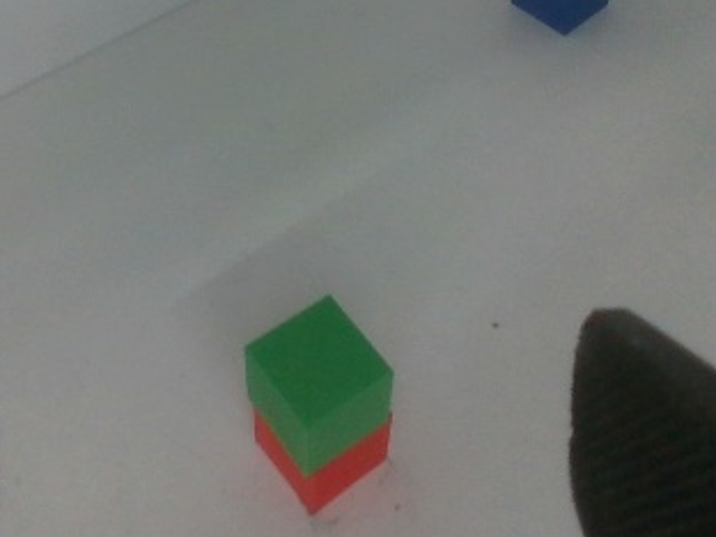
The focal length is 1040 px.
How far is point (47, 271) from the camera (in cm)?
65.1
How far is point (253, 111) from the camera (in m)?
0.74
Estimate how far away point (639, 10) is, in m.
0.77
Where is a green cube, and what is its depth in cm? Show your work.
Pixel: (317, 366)
Endpoints: (280, 326), (358, 439)
Apparent span = √((358 - 280)² + (439 - 326)²) = 137 px
Real span ≈ 6.5 cm
Distance from the camera = focal length × real span / apparent span = 1040 × 6.5 / 137 = 49.3 cm
